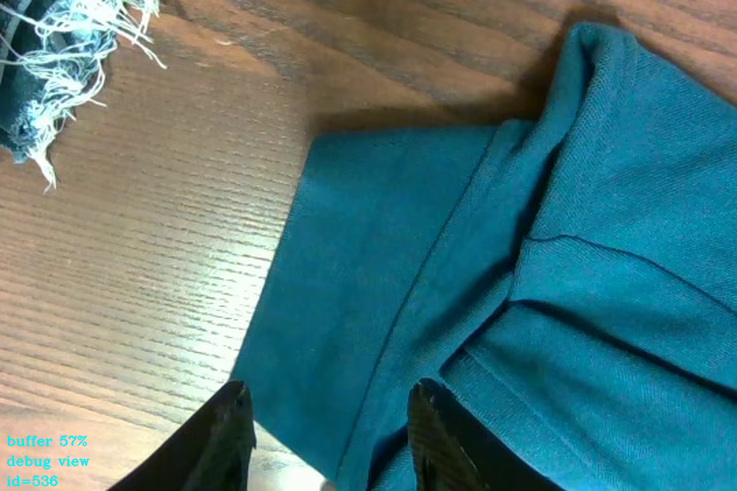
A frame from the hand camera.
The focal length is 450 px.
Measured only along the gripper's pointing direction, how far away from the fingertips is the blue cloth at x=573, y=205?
roughly 10.6 cm
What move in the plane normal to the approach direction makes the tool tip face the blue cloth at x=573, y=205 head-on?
10.4 cm right, 0.5 cm up
